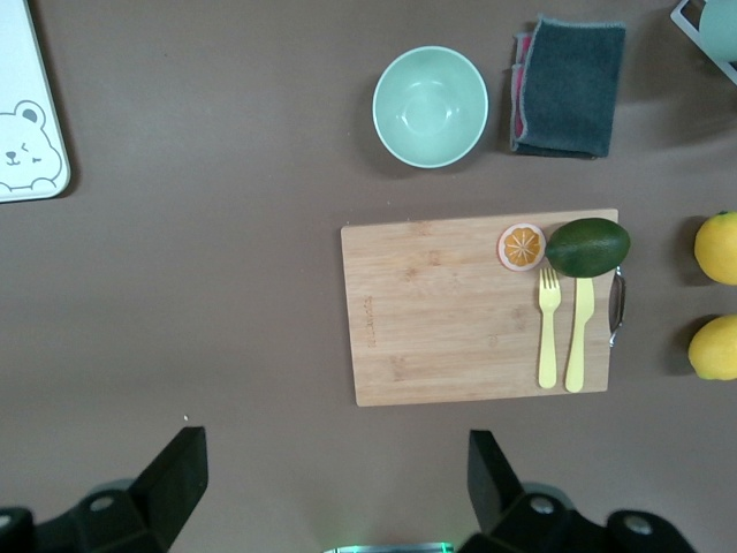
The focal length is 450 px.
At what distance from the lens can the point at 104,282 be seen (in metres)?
0.571

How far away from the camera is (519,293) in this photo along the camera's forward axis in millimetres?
549

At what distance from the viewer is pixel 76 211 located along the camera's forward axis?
1.805 ft

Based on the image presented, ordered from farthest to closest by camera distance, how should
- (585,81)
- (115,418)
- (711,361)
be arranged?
(115,418) > (711,361) > (585,81)

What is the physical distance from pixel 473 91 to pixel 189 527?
706 millimetres

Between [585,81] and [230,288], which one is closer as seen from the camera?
[585,81]

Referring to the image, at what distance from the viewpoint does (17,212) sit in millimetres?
552

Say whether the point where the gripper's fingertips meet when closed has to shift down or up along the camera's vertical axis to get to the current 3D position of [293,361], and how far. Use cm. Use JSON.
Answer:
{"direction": "down", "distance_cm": 5.0}

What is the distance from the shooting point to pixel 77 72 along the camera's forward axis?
512 millimetres

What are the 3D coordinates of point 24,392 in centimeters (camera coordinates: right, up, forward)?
(-47.9, -15.7, 61.0)

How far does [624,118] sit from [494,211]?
17.9 centimetres

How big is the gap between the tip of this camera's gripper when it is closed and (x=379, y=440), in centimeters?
48.0

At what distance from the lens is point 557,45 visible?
47.4 cm

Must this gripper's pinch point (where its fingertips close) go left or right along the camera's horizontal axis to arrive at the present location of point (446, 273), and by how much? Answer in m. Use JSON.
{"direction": "right", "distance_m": 0.102}

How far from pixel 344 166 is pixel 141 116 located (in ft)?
0.812

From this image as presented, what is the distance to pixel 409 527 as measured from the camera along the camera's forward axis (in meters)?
0.647

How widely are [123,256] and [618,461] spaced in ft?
2.355

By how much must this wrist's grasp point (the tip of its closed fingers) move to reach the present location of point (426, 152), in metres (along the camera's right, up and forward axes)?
(0.073, 0.201, 0.335)

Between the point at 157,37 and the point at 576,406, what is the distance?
0.689m

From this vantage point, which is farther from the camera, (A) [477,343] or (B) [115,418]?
(B) [115,418]

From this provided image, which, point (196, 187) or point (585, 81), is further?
point (196, 187)

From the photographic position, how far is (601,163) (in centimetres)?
52.2

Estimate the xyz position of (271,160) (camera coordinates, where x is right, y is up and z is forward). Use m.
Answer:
(-0.119, 0.140, 0.530)

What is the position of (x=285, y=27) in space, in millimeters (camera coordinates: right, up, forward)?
(-97, 282, 496)

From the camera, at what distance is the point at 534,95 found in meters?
0.477

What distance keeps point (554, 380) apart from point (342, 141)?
402 mm

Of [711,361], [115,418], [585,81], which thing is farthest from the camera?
[115,418]
